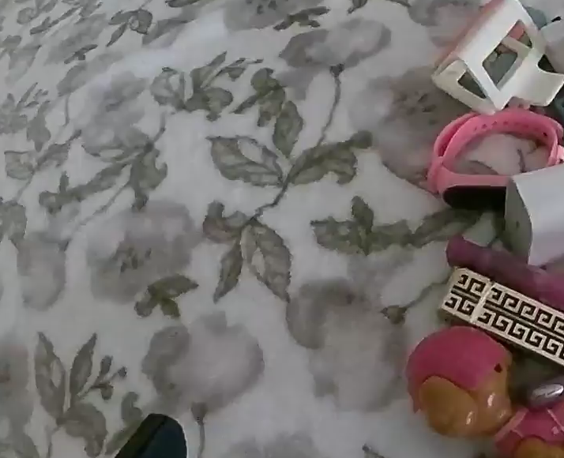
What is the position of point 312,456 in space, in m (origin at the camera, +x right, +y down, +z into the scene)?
(0.010, 0.094, 0.186)

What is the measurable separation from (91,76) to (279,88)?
0.18 metres

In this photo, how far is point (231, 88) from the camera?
0.29 metres

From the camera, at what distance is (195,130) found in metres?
0.29

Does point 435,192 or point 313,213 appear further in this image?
point 313,213

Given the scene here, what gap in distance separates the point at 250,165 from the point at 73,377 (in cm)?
15.3

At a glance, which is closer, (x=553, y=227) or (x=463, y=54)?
(x=553, y=227)

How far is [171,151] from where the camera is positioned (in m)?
0.29

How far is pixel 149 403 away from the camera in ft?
0.73

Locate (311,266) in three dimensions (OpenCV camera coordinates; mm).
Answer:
(14, 17, 223)

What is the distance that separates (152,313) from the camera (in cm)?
24.3

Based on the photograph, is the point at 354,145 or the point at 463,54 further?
the point at 354,145

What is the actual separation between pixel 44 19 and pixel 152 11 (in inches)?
7.56

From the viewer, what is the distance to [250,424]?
0.20 m

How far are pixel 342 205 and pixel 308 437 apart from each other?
0.11 m

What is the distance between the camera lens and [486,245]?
19.8 cm

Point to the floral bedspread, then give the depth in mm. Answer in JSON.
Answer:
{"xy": [90, 212], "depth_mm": 292}

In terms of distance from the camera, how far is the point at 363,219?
0.22m
